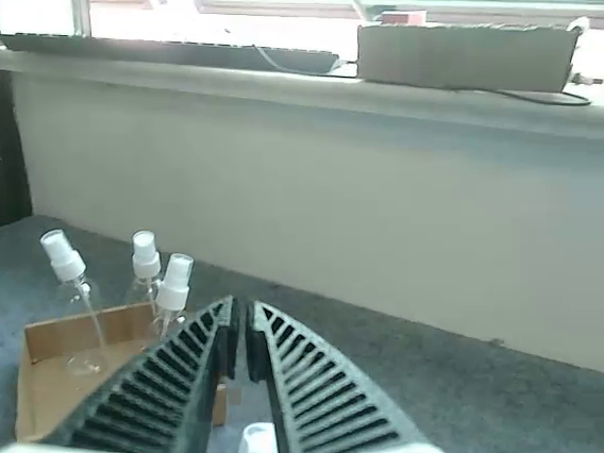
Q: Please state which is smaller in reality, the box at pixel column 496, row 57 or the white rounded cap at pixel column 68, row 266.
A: The white rounded cap
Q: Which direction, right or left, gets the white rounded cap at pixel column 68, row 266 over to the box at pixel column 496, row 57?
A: Right
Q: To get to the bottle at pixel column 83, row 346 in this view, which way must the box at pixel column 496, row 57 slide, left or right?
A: Left
